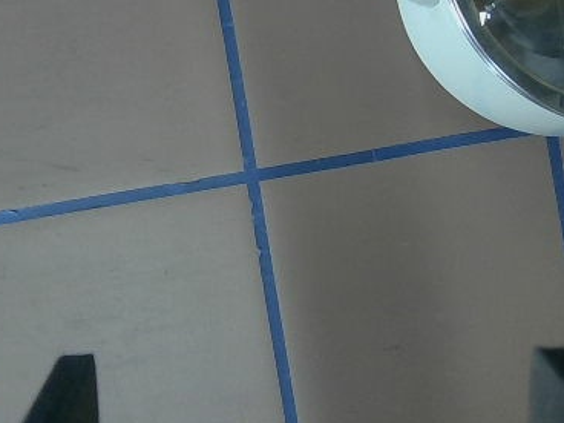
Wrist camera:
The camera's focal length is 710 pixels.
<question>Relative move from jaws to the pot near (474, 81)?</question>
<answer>0.135 m to the right, 0.045 m up and 0.316 m forward</answer>
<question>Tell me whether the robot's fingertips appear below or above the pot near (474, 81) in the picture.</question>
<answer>below</answer>
